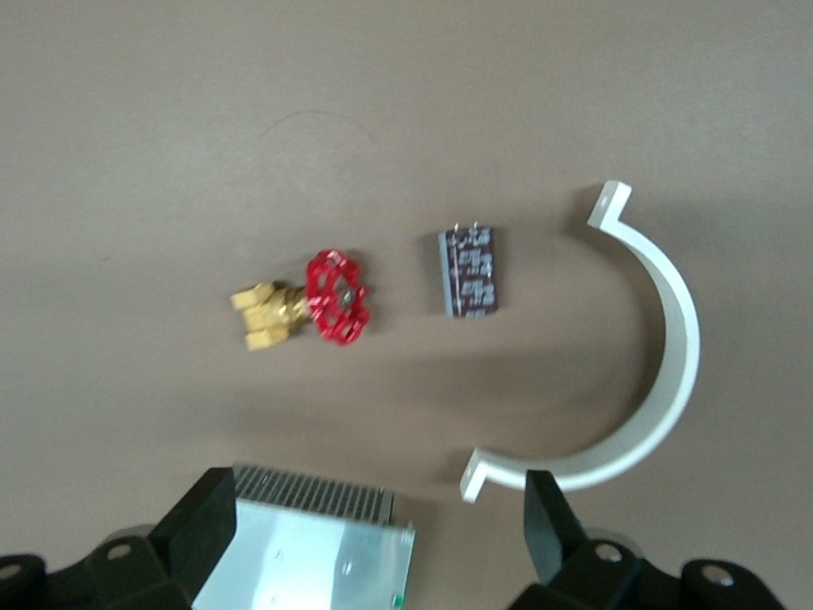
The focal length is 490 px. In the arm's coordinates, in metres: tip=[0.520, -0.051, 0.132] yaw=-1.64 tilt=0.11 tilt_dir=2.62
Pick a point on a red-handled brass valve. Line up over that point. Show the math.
Red-handled brass valve: at (275, 308)
Going straight down, the gripper lands at: (404, 368)
Error right in the image ≈ -0.069 m
Error up in the image ≈ 0.043 m
Image right, in the arm's axes = (cos(yaw), sin(yaw)) = (cos(-1.64), sin(-1.64)) = (-0.069, -0.998)
Image up, in the arm's axes = (-sin(yaw), cos(yaw)) = (0.998, -0.069)
Move = error right × image right + error up × image up = -0.069 × (-0.069, -0.998) + 0.043 × (0.998, -0.069) = (0.048, 0.066) m
Goal = tip + move = (0.520, -0.051) + (0.048, 0.066) = (0.568, 0.015) m
Length of the move = √(0.048² + 0.066²) = 0.082 m
Lined up already (within 0.02 m)? 0.082 ≥ 0.02, so no
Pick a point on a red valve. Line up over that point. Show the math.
Red valve: at (334, 292)
Going straight down, the gripper lands at: (404, 368)
Error right in the image ≈ -0.032 m
Error up in the image ≈ 0.054 m
Image right, in the arm's axes = (cos(yaw), sin(yaw)) = (cos(-1.64), sin(-1.64)) = (-0.069, -0.998)
Image up, in the arm's axes = (-sin(yaw), cos(yaw)) = (0.998, -0.069)
Move = error right × image right + error up × image up = -0.032 × (-0.069, -0.998) + 0.054 × (0.998, -0.069) = (0.056, 0.028) m
Goal = tip + move = (0.520, -0.051) + (0.056, 0.028) = (0.576, -0.023) m
Length of the move = √(0.056² + 0.028²) = 0.063 m
Lined up already (within 0.02 m)? 0.063 ≥ 0.02, so no
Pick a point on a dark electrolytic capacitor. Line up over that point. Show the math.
Dark electrolytic capacitor: at (466, 248)
Going straight down, the gripper lands at: (404, 368)
Error right in the image ≈ 0.036 m
Error up in the image ≈ 0.076 m
Image right, in the arm's axes = (cos(yaw), sin(yaw)) = (cos(-1.64), sin(-1.64)) = (-0.069, -0.998)
Image up, in the arm's axes = (-sin(yaw), cos(yaw)) = (0.998, -0.069)
Move = error right × image right + error up × image up = 0.036 × (-0.069, -0.998) + 0.076 × (0.998, -0.069) = (0.073, -0.041) m
Goal = tip + move = (0.520, -0.051) + (0.073, -0.041) = (0.593, -0.092) m
Length of the move = √(0.073² + (-0.041)²) = 0.084 m
Lined up already (within 0.02 m)? 0.084 ≥ 0.02, so no
